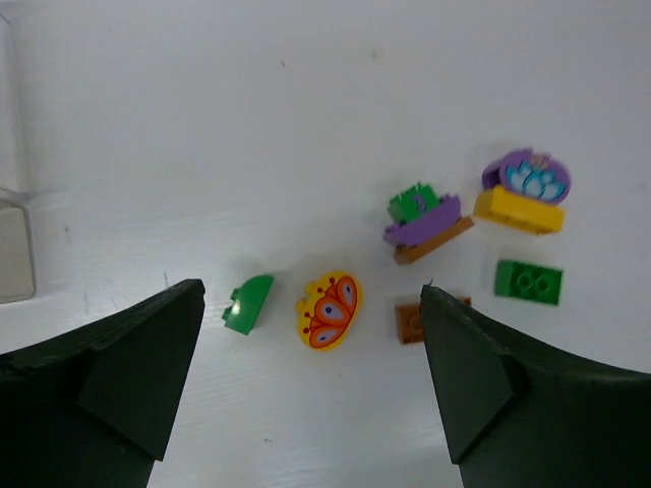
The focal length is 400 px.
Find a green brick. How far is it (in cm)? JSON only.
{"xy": [530, 282], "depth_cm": 33.2}
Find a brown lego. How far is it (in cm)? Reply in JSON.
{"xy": [405, 254], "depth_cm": 31.5}
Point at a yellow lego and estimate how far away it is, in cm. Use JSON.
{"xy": [498, 205], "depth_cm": 32.4}
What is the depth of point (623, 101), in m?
0.375
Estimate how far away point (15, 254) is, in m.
0.312
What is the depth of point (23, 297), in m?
0.311
